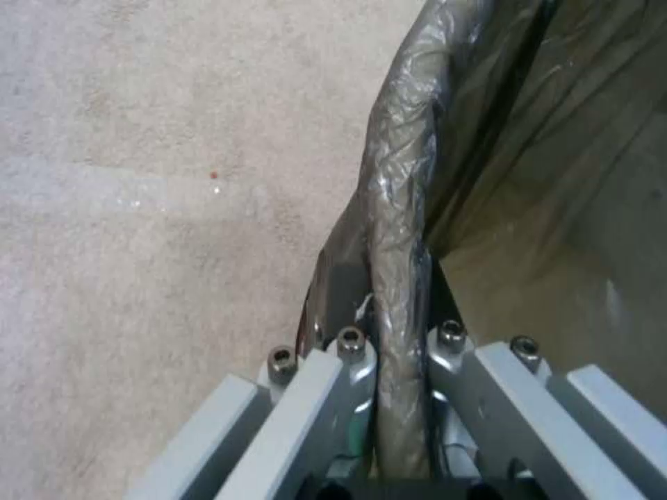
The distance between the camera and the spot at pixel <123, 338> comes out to 12.2 inches.
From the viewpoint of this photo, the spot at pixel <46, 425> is 10.5 inches away.
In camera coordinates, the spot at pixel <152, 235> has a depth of 14.1 inches.
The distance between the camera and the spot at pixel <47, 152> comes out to 13.7 inches.
